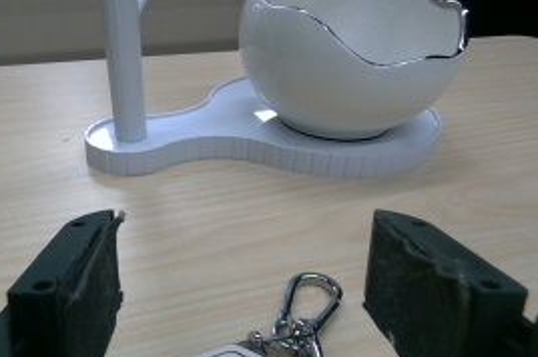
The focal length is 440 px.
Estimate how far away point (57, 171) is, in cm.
25.9
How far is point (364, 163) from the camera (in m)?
0.259
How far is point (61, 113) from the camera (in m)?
0.335
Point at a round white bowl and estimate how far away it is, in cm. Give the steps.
Pixel: (334, 77)
Opposite edges: (241, 54), (462, 54)
Apparent size = 462 - 241 = 221 px
Physical size ~ 12.1 cm
Depth = focal length * physical size / apparent size = 440 * 12.1 / 221 = 24.1 cm
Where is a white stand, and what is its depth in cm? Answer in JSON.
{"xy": [231, 127], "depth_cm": 28.3}
